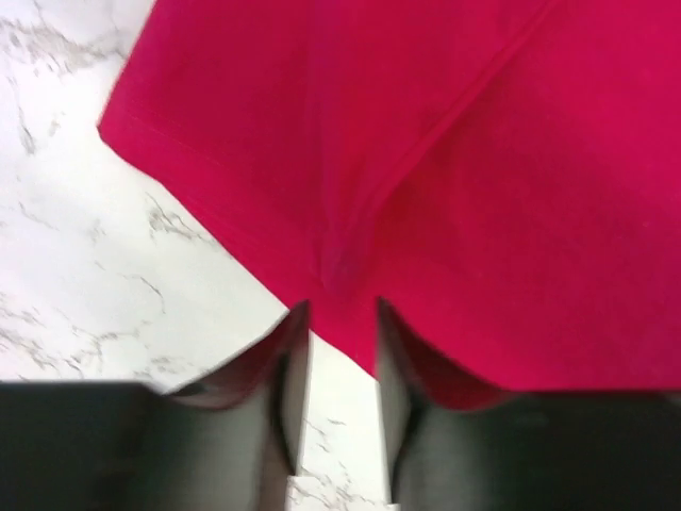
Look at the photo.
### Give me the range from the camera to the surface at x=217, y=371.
roughly 3.4 in

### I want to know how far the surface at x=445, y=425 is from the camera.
roughly 1.7 in

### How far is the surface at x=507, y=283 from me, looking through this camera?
roughly 6.1 in

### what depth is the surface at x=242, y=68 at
roughly 5.8 in

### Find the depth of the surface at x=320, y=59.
roughly 5.4 in

